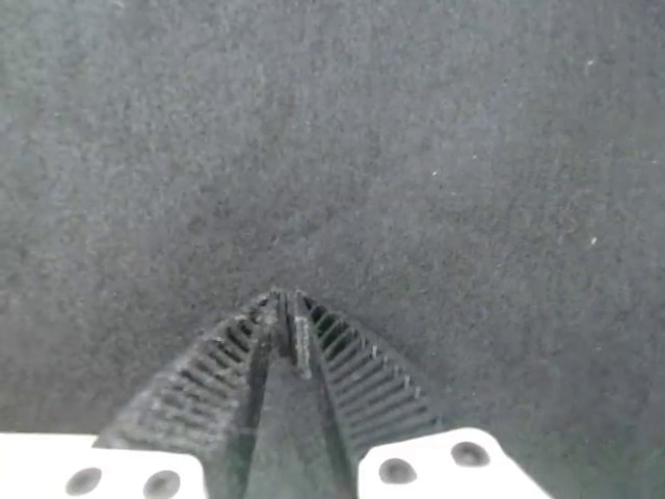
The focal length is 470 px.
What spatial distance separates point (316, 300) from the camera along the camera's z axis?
12.8 cm

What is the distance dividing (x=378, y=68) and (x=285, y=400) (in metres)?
0.094

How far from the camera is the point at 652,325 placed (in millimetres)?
135

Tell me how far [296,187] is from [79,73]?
0.064 metres

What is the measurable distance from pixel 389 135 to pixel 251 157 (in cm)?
3.8

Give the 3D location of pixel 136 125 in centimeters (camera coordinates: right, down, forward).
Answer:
(-5.1, -3.1, 12.6)

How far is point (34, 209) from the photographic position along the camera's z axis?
0.419 ft

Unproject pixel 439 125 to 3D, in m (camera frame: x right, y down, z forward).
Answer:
(0.030, -0.032, 0.128)

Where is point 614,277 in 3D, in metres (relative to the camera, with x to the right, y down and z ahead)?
(0.081, 0.010, 0.133)

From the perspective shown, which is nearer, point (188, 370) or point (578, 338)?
point (188, 370)

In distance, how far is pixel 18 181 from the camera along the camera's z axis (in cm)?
12.7

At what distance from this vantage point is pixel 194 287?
0.429 feet

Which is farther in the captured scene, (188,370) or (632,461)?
(632,461)

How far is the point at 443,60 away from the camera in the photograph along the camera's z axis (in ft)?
0.415

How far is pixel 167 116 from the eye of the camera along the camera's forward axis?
12.6 centimetres

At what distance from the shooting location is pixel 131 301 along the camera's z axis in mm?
131

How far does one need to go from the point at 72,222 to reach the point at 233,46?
6.4cm

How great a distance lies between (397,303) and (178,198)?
6.7cm

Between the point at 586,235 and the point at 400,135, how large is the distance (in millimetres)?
59

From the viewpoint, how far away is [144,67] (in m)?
0.125

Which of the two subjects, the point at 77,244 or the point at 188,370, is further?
the point at 77,244
